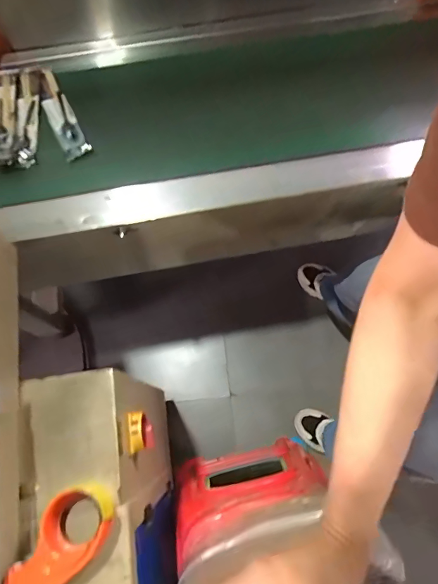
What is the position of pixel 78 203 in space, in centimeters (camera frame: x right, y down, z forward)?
(-25.2, -15.8, 71.0)

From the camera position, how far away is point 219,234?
81.5cm

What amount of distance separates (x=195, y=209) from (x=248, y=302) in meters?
0.744

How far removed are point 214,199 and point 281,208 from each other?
5.39 inches

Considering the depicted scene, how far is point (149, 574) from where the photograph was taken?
967 mm

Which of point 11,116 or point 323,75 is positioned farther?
point 323,75

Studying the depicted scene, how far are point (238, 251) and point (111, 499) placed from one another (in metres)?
0.552

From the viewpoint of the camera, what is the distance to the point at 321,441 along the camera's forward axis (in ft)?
3.701

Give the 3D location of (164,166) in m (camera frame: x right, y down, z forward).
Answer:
(-0.169, -0.387, 1.228)

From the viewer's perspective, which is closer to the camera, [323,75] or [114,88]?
[114,88]

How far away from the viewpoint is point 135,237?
764 mm

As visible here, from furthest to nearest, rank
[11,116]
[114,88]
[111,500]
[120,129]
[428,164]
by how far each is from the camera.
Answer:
1. [120,129]
2. [114,88]
3. [11,116]
4. [111,500]
5. [428,164]

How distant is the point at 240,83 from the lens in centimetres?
102.0

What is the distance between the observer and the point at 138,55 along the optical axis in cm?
83.2

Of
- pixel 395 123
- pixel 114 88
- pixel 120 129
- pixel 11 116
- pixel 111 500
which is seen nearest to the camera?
pixel 111 500

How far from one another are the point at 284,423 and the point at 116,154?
0.931m

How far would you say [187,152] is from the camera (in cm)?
121.8

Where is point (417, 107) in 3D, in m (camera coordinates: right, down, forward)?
(0.603, -0.559, 1.207)

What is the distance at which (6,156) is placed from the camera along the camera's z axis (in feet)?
2.333

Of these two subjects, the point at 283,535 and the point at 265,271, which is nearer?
the point at 283,535

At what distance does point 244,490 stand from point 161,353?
636mm

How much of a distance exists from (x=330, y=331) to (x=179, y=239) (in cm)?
70.8

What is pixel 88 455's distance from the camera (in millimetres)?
598
